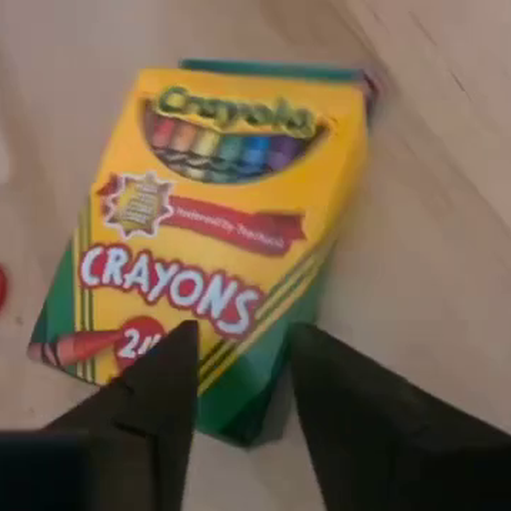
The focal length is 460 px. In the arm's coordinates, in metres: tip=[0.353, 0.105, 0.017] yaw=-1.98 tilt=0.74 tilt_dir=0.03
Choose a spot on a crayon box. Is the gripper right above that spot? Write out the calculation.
Crayon box: at (231, 166)
Spot straight below the gripper: (276, 347)
Error right in the picture ≈ -0.012 m
Error up in the picture ≈ 0.059 m
Picture right, in the arm's axes = (cos(yaw), sin(yaw)) = (cos(-1.98), sin(-1.98)) = (-0.398, -0.917)
Picture up, in the arm's axes = (-sin(yaw), cos(yaw)) = (0.917, -0.398)
Move = error right × picture right + error up × picture up = -0.012 × (-0.398, -0.917) + 0.059 × (0.917, -0.398) = (0.059, -0.012) m
New position = tip + move = (0.353, 0.105) + (0.059, -0.012) = (0.412, 0.093) m
Length of the move = √(0.059² + (-0.012)²) = 0.060 m
Lined up (within 0.02 m)? 0.060 ≥ 0.02, so no
